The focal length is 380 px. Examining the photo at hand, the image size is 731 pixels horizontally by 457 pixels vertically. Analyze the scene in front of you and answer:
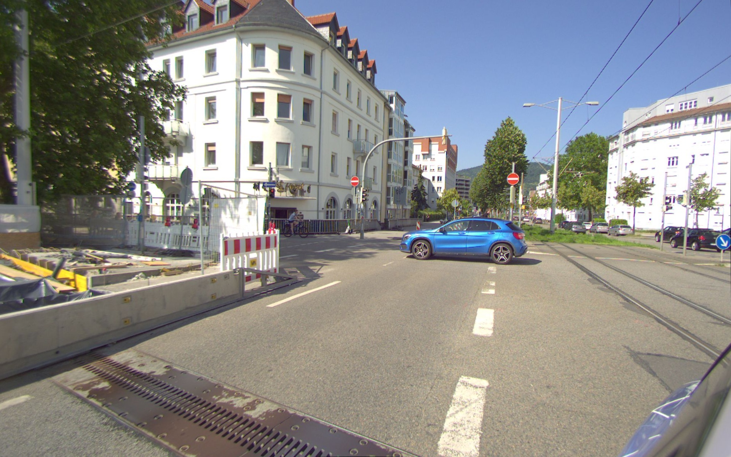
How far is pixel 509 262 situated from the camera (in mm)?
12308

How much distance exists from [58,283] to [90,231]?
9144 millimetres

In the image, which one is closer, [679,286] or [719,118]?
[679,286]

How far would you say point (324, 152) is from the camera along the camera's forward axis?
30306mm

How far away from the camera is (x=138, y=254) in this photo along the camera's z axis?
1208cm

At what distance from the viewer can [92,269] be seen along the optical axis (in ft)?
27.6

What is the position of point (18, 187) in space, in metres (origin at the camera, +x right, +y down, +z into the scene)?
(-10.62, -1.09, 11.73)

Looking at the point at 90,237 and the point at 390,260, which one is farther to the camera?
the point at 90,237

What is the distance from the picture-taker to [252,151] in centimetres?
2911

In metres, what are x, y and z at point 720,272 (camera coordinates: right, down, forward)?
(11.04, 1.43, 11.59)

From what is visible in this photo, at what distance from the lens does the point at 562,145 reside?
34908 millimetres

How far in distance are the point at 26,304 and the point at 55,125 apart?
11.9m

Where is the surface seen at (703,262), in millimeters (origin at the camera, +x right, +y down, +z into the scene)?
(12921, 1403, 14259)

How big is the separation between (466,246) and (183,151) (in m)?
25.7

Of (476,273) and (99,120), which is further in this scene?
(99,120)

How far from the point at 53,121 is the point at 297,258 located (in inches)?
377

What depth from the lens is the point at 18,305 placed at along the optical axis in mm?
5084

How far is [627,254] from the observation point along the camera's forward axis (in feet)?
54.9

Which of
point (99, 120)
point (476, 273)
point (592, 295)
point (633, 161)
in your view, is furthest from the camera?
point (633, 161)

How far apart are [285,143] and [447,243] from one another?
1866 centimetres

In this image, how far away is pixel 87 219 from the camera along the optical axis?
1440cm

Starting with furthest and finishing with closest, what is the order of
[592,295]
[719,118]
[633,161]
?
[633,161]
[719,118]
[592,295]

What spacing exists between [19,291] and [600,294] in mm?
10316
